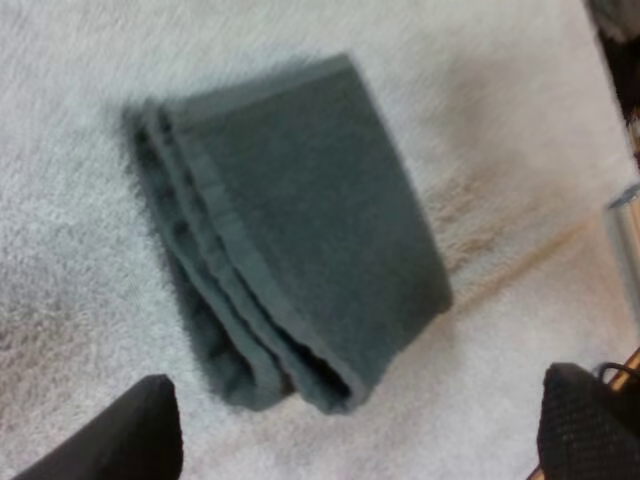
Measured from the camera, the farther of the towel at [299, 230] and the surface at [547, 104] is the surface at [547, 104].
In the depth comparison of the surface at [20, 394] and the surface at [407, 40], the closer one is the surface at [20, 394].
distance from the surface at [199, 156] to the towel at [299, 230] is roughly 2.4 inches
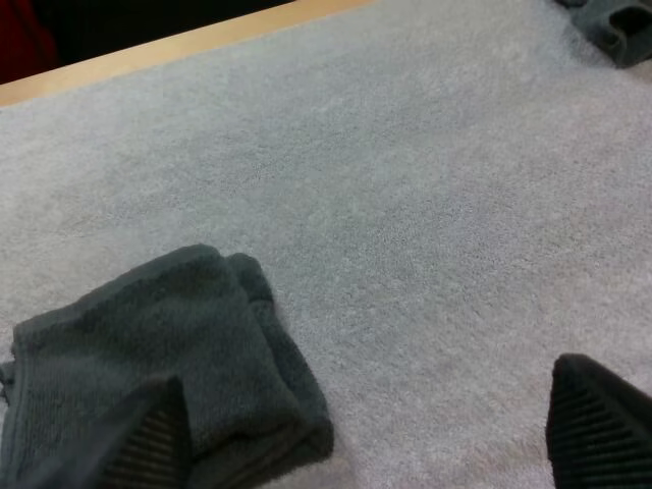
Measured from the camera, the farther of the folded towel at [154, 347] and the crumpled towel at [611, 26] is the crumpled towel.
In the depth comparison of the surface at [595, 215] and the surface at [440, 397], the closer one is the surface at [440, 397].
distance from the crumpled towel at [611, 26] to the folded towel at [154, 347] is roughly 17.1 inches
